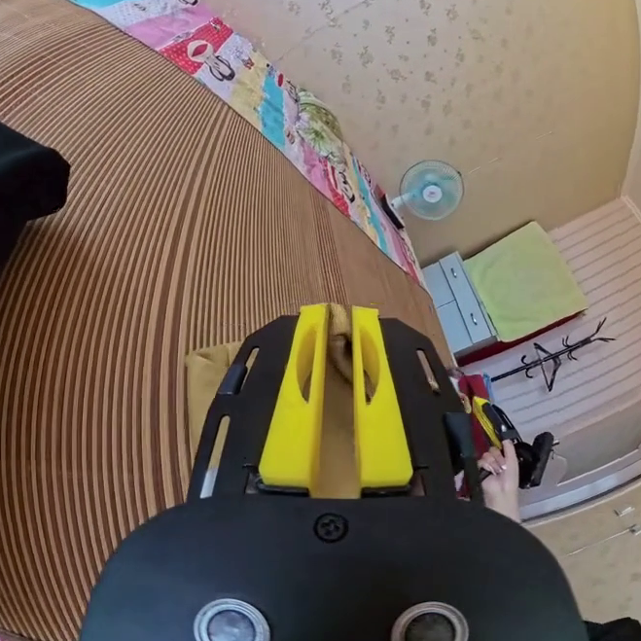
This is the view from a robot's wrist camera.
Q: Estimate the distance between the camera and the spot at [231, 529]. Reply in plain English.
A: The spot at [231, 529] has a depth from the camera of 4.6 cm.
Q: Range to the spot at [148, 461]? Reply in plain English.
A: From the look of it, the spot at [148, 461] is 18.1 cm from the camera.
Q: Give me the range from the camera to the spot at [561, 363]. Reply in plain English.
A: Seen from the camera, the spot at [561, 363] lies at a depth of 165.7 cm.
Q: How far away from the viewer does the spot at [255, 251] sit? Reply in plain English.
A: In this image, the depth of the spot at [255, 251] is roughly 40.5 cm.
Q: nearer the camera? the spot at [383, 77] or the spot at [555, 499]
Reply in plain English.
A: Of the spot at [555, 499] and the spot at [383, 77], the one nearer the lens is the spot at [383, 77].
Q: Could you estimate how far the spot at [378, 109] is from the camera? Reply in plain English.
A: The scene depth at the spot at [378, 109] is 109.1 cm.
